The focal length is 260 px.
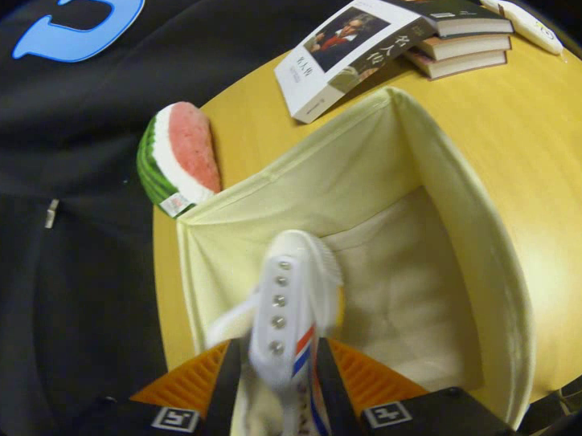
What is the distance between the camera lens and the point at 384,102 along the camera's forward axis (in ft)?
0.454

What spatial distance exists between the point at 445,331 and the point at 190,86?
0.750m

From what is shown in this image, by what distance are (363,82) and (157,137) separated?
35.5 centimetres

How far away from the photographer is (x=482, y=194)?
4.05 inches

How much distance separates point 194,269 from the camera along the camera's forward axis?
7.58 inches

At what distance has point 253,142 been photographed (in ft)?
1.470

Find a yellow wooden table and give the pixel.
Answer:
(529, 182)

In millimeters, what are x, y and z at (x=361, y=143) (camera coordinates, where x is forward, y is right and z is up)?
(169, 48, 59)

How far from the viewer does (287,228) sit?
0.825 feet

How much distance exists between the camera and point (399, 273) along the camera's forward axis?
0.841ft

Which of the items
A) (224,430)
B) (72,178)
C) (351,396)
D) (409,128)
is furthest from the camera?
(72,178)

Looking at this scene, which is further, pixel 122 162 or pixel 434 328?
pixel 122 162

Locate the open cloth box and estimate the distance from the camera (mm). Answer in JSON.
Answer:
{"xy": [465, 206], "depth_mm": 131}

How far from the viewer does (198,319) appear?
0.171 m

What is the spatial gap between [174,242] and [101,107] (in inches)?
18.74

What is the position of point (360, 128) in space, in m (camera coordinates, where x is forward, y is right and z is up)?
(0.156, 0.044, 0.066)

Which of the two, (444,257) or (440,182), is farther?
(444,257)

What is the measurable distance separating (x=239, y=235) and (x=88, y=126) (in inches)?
26.42

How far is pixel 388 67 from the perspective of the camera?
0.339 metres
